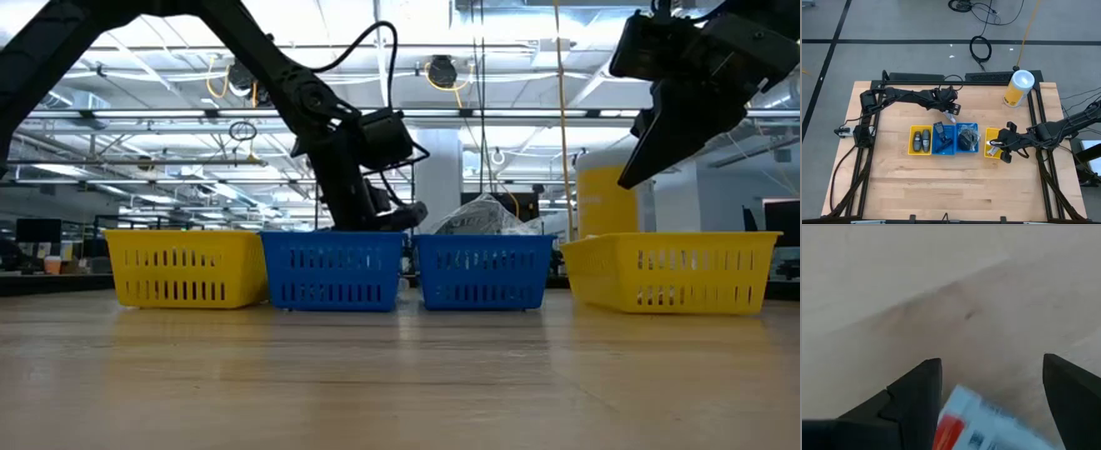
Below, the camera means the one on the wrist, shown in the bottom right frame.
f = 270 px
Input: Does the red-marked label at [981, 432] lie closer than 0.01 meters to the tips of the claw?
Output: no
